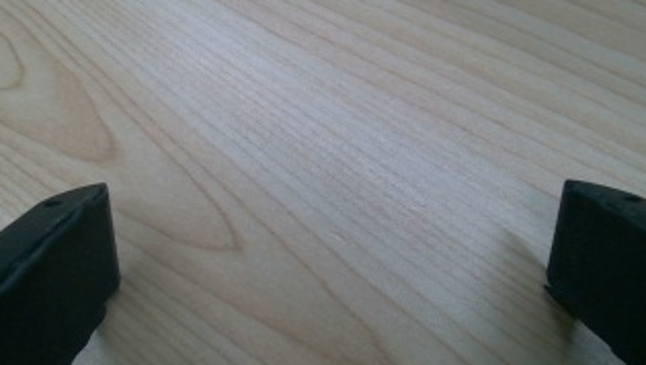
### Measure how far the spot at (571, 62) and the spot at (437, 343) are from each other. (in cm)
Approximately 8.8 cm.

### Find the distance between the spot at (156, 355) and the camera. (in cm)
The spot at (156, 355) sits about 9.0 cm away.

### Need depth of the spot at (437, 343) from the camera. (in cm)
Roughly 9.5 cm.

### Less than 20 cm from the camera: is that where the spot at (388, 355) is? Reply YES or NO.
YES.

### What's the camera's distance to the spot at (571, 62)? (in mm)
Close to 129 mm.

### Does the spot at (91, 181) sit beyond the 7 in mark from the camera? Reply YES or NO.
NO.

